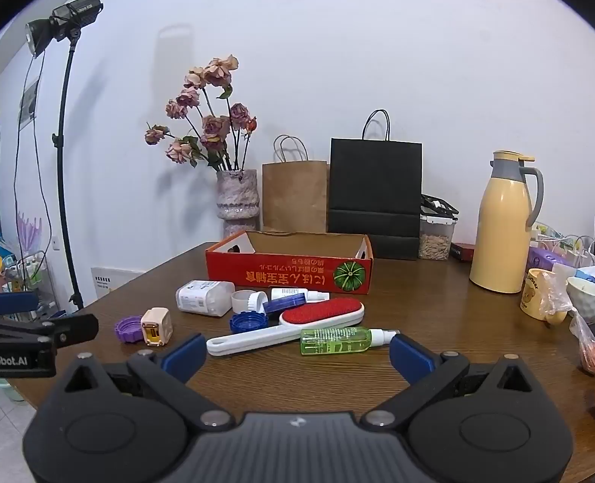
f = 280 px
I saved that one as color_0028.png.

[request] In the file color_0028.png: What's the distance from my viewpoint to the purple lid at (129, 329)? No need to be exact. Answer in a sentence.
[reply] The depth of the purple lid at (129, 329) is 34 cm.
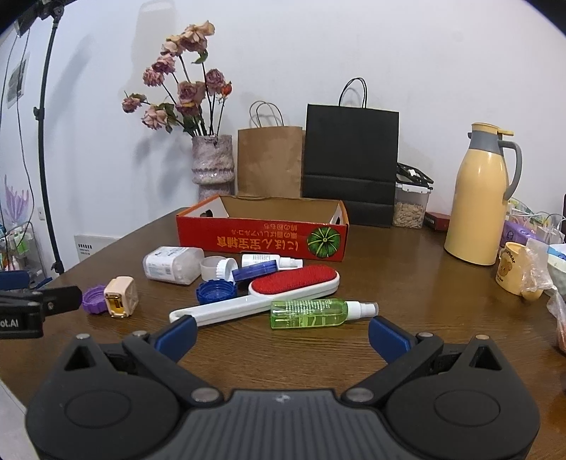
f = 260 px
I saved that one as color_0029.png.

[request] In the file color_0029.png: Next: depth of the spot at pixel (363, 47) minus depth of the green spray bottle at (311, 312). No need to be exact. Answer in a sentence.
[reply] The difference in camera distance, the spot at pixel (363, 47) minus the green spray bottle at (311, 312), is 31 cm.
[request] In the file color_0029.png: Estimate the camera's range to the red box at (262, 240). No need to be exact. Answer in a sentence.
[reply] The distance from the camera to the red box at (262, 240) comes out to 47 cm.
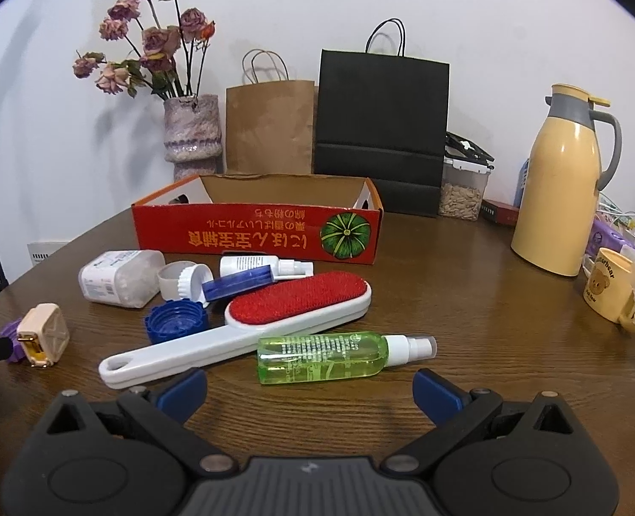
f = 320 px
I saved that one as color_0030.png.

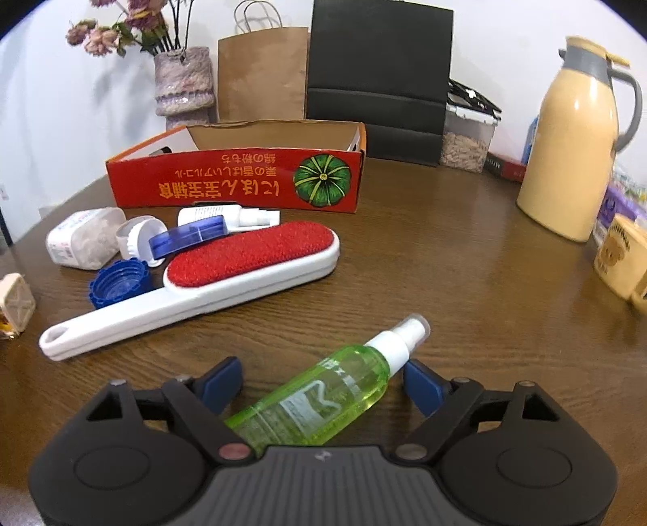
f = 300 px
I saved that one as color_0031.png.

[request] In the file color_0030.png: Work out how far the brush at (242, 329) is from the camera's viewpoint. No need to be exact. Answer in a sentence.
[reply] The distance from the camera to the brush at (242, 329) comes out to 22 cm.
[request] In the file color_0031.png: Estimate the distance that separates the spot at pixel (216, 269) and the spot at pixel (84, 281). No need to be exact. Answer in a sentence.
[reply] From the spot at pixel (216, 269) to the spot at pixel (84, 281) it is 15 cm.
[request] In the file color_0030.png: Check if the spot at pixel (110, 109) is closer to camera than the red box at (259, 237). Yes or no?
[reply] No.
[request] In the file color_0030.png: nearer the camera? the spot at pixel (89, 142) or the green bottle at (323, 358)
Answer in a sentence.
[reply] The spot at pixel (89, 142) and the green bottle at (323, 358) differ in depth, and the closer of them is the green bottle at (323, 358).
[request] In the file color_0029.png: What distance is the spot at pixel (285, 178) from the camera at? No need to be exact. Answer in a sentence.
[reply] The depth of the spot at pixel (285, 178) is 73 cm.
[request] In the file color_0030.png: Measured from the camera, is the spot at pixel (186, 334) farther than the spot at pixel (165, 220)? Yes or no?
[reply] No.
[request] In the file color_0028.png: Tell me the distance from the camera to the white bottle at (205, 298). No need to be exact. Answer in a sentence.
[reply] The distance from the camera to the white bottle at (205, 298) is 41 cm.
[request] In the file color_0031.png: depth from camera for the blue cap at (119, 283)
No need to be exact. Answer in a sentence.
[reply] The camera is separated from the blue cap at (119, 283) by 19 cm.
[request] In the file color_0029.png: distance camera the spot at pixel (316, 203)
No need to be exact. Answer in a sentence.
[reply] The camera is separated from the spot at pixel (316, 203) by 65 cm.
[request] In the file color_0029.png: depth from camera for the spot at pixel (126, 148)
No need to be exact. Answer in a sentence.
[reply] From the look of it, the spot at pixel (126, 148) is 85 cm from the camera.
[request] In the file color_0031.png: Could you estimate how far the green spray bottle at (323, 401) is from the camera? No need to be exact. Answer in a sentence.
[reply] Looking through the camera, the green spray bottle at (323, 401) is about 11 cm away.
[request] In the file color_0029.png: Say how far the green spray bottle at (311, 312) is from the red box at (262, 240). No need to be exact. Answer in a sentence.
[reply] The distance from the green spray bottle at (311, 312) to the red box at (262, 240) is 22 cm.
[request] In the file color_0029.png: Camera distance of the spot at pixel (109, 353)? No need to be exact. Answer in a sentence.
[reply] The estimated depth of the spot at pixel (109, 353) from the camera is 7 cm.
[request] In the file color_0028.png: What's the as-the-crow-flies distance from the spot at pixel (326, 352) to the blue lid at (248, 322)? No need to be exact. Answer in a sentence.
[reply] The 3D distance between the spot at pixel (326, 352) and the blue lid at (248, 322) comes to 12 cm.
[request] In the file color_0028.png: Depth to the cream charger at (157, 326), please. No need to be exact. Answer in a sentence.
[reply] The distance from the camera to the cream charger at (157, 326) is 32 cm.
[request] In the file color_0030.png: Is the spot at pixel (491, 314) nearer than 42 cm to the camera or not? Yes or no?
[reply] Yes.
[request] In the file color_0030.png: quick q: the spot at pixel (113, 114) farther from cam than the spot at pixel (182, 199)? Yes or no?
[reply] Yes.
